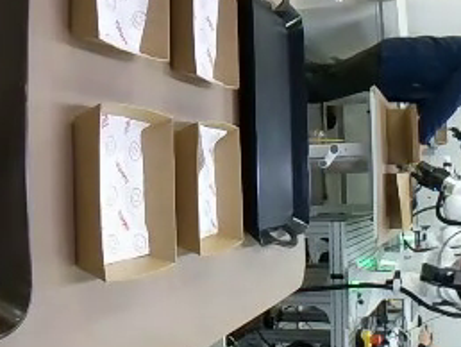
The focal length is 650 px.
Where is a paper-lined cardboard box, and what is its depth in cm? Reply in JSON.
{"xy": [102, 201], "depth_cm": 55.1}
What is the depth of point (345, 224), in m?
2.627
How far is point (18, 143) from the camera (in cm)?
40.6
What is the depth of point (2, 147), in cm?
40.4
